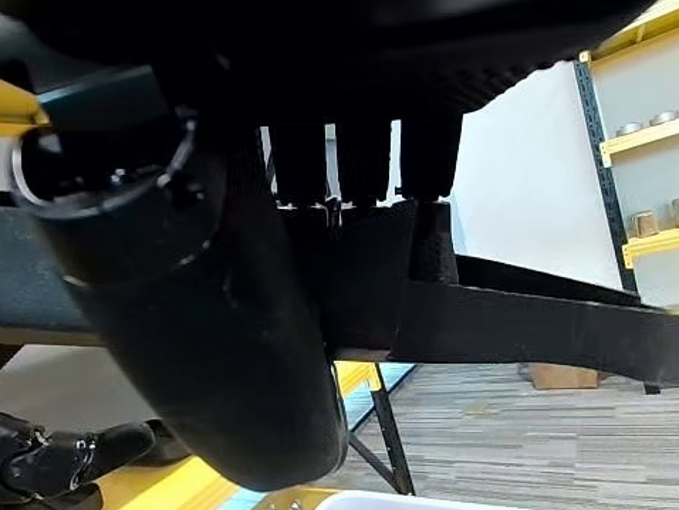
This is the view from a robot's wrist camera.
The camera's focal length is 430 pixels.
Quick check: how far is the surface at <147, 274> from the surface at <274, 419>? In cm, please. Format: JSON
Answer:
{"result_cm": 3.8}
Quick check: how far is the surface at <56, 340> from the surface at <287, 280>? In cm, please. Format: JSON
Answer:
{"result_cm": 5.2}
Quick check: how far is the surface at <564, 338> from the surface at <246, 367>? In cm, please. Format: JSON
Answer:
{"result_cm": 7.5}
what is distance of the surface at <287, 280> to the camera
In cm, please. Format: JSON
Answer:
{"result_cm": 7.3}
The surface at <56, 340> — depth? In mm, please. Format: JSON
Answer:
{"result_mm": 84}
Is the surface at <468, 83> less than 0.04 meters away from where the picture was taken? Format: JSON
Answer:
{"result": false}
